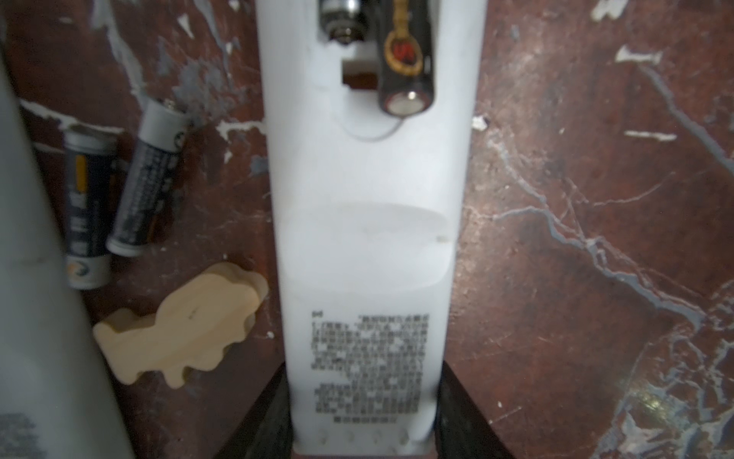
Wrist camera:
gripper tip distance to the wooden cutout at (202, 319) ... 5.7 centimeters
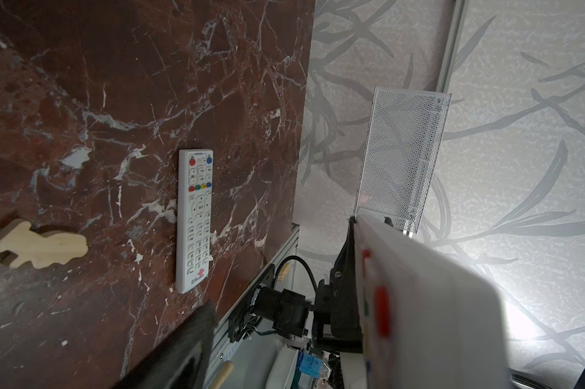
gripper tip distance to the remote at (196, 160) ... 27.1 centimeters
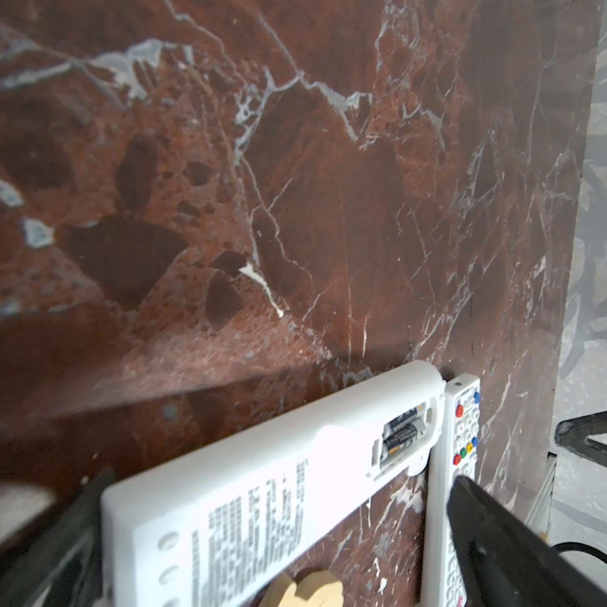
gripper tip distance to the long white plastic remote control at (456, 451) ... 19.0 centimeters
